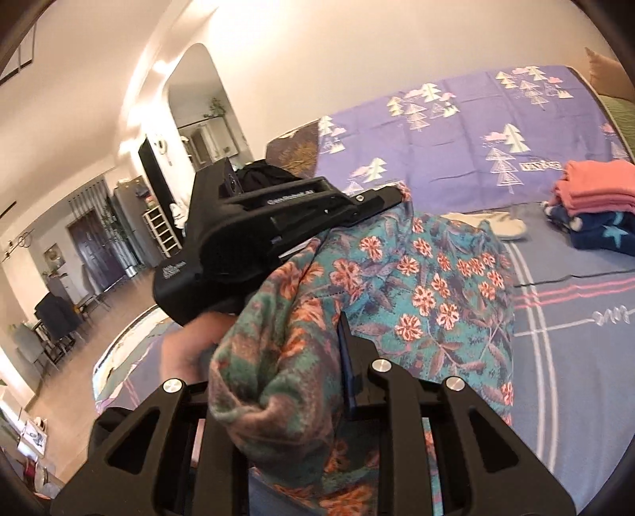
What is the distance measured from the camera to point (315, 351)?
78mm

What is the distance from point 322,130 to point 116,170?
442.7 centimetres

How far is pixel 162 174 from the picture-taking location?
116.60 inches

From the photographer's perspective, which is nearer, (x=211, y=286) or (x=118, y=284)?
(x=211, y=286)

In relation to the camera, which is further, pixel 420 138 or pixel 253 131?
pixel 253 131

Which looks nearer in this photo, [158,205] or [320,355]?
[320,355]

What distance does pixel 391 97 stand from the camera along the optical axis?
102.2 centimetres

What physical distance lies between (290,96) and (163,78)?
6.329 feet

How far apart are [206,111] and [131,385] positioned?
411.1 cm

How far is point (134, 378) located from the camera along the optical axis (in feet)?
1.53

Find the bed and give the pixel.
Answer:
[575,357]

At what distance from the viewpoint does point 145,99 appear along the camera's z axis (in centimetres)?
204.0

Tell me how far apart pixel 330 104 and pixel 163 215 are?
3.44 metres

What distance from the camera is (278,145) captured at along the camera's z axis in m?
1.46

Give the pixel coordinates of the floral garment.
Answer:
[416,278]

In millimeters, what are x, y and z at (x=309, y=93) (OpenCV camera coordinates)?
(-34, -1059, 1309)

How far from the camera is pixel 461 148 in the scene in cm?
69.9

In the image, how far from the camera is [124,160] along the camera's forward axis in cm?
333.2

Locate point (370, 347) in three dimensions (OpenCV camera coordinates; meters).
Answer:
(0.022, 0.035, 0.089)
